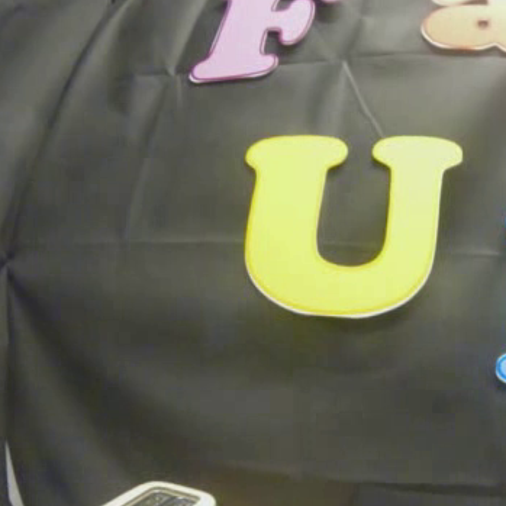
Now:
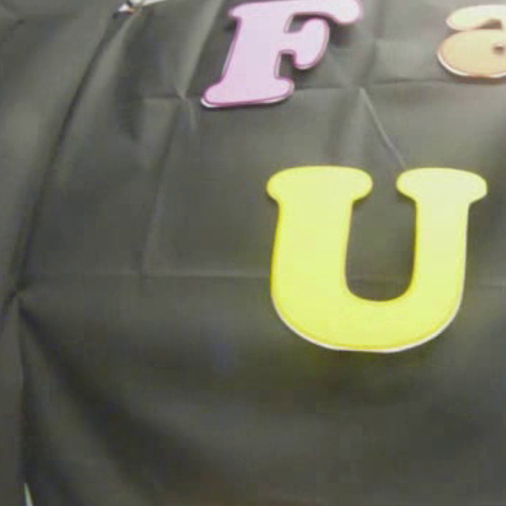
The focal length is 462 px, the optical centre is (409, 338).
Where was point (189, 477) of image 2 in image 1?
[160, 443]
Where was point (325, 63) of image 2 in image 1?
[310, 38]
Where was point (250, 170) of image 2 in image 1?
[231, 141]
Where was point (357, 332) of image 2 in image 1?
[327, 297]
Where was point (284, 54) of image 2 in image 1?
[271, 31]
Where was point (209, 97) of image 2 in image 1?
[196, 73]
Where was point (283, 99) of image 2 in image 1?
[267, 73]
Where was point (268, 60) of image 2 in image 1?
[255, 36]
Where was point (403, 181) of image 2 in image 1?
[379, 149]
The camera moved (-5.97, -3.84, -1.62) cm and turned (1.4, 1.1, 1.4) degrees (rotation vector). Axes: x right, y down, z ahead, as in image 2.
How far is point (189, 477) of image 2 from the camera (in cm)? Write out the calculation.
Same point in image 1: (160, 443)
Lens distortion: too large to triangulate
Estimated depth ≈ 73.3 cm
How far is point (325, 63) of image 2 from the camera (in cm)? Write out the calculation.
Same point in image 1: (310, 38)
Lens distortion: too large to triangulate
Estimated depth ≈ 74.7 cm
